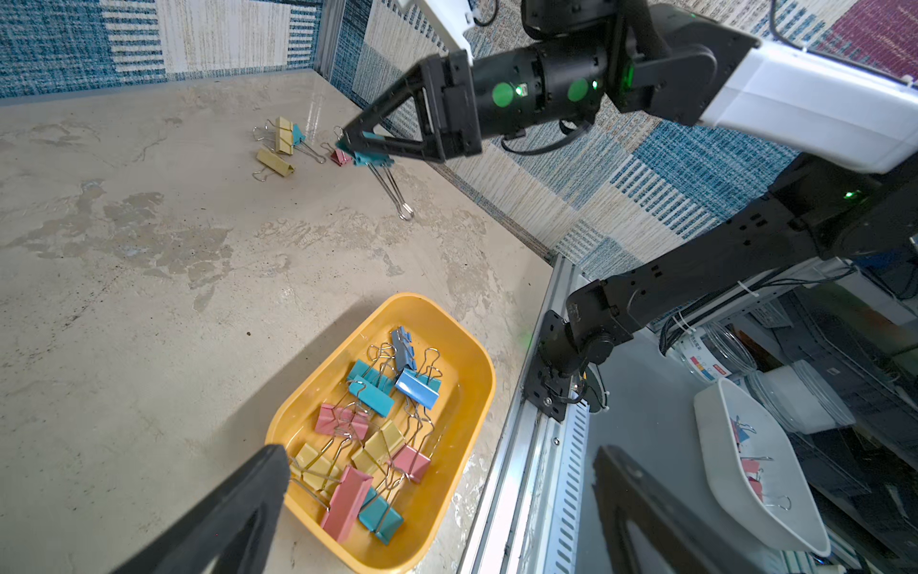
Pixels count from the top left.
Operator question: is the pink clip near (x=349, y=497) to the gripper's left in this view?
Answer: yep
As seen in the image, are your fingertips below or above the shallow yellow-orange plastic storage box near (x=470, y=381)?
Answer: below
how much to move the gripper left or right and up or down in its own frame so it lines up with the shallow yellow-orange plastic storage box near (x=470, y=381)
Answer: right: 3.4cm, down: 21.5cm
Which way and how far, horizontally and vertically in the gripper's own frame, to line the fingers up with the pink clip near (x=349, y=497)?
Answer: left: 8.3cm, down: 20.0cm
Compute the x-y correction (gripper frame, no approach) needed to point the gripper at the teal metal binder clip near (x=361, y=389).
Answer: left: 8.7cm, down: 16.3cm
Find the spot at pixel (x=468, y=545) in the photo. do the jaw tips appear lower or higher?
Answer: higher
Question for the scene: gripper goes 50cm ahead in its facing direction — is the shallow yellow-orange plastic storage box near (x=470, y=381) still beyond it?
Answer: nope
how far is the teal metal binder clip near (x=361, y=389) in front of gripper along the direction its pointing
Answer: 19.1cm
